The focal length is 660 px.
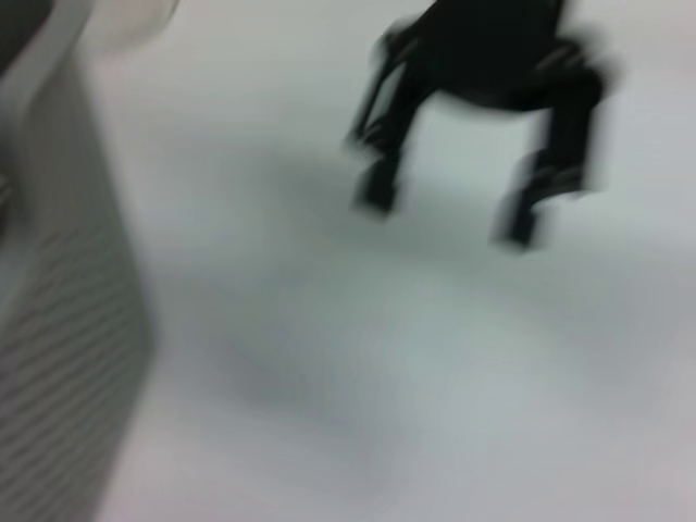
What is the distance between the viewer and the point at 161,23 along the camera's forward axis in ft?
1.569

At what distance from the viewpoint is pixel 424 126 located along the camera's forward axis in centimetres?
43.5

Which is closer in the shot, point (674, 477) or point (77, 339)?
point (77, 339)

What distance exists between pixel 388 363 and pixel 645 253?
0.559 ft

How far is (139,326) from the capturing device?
275mm

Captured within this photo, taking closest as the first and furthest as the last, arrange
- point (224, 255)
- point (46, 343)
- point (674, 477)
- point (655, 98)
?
point (46, 343), point (674, 477), point (224, 255), point (655, 98)

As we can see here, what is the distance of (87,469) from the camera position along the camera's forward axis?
24.7 cm

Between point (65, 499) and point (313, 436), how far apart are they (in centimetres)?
11.0

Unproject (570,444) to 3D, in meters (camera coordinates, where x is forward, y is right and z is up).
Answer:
(0.311, 0.107, -0.083)

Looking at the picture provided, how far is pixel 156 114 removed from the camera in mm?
423

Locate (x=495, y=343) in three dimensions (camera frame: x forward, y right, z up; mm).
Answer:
(340, 79, -40)

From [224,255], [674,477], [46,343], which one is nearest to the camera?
[46,343]

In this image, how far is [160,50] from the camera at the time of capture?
46.2 cm

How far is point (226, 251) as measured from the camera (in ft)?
1.188

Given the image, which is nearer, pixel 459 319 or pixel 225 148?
pixel 459 319

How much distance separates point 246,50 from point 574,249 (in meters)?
0.261

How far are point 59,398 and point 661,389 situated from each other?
10.89 inches

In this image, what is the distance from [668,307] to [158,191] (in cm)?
29.1

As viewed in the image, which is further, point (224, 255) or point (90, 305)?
point (224, 255)

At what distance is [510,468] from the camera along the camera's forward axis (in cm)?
30.2

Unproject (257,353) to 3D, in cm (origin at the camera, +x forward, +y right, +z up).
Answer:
(32.6, -4.1, -4.4)

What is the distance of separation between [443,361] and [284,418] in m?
0.084

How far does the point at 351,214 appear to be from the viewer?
1.261 feet
